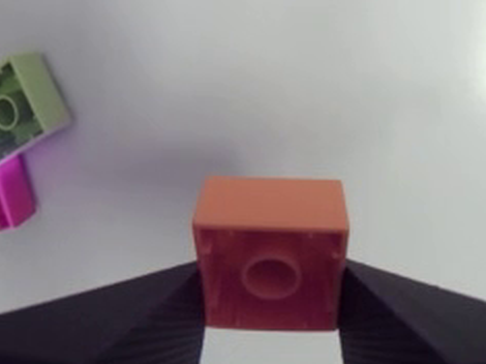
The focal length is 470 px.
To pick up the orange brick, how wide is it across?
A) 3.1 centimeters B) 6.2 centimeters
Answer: A
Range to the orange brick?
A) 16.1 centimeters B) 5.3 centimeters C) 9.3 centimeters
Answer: C
